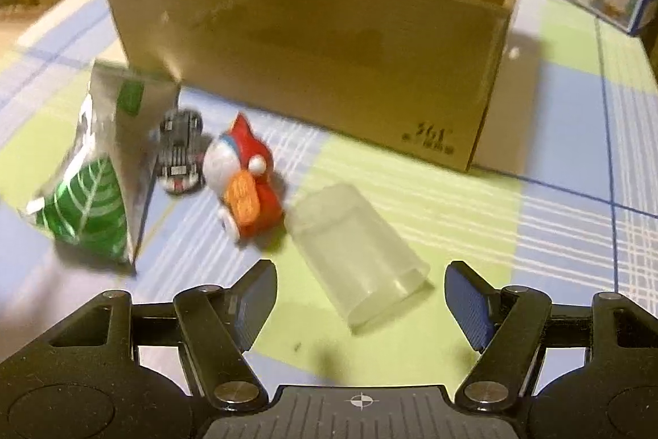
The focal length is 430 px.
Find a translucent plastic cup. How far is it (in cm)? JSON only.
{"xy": [360, 260], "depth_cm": 21.8}
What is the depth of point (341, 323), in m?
0.221
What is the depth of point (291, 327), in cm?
21.8
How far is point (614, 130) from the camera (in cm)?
33.4
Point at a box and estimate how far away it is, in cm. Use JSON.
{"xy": [360, 16], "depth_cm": 23.4}
